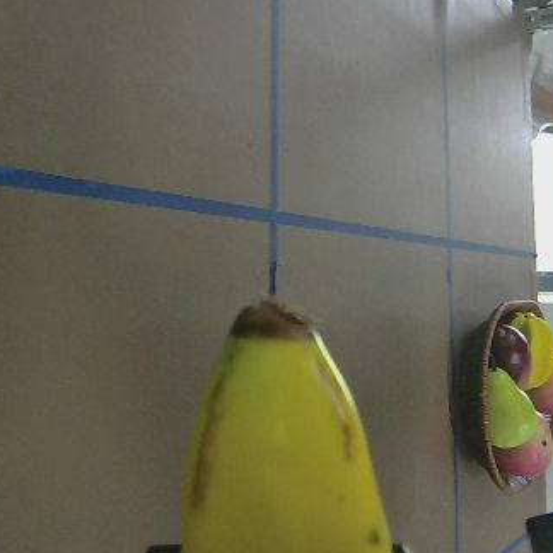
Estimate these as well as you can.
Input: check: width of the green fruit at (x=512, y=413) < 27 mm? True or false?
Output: false
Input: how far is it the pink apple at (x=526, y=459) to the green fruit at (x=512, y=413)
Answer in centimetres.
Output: 8.5 cm
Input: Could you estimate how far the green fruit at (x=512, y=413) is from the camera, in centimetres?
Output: 89.5 cm
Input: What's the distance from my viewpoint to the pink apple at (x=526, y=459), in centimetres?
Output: 93.6 cm
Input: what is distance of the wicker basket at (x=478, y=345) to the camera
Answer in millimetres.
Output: 953 mm
